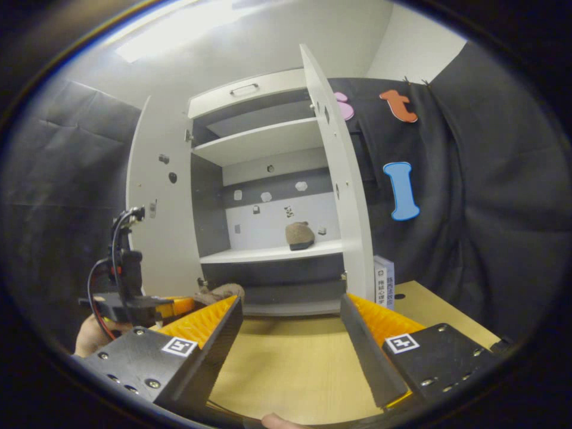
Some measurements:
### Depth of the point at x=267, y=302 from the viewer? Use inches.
around 23.0 inches

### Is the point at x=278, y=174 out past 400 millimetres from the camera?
yes

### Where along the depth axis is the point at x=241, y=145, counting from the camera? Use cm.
around 67.7 centimetres

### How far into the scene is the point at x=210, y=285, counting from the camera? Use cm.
around 60.4 centimetres

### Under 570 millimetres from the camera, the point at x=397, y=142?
no

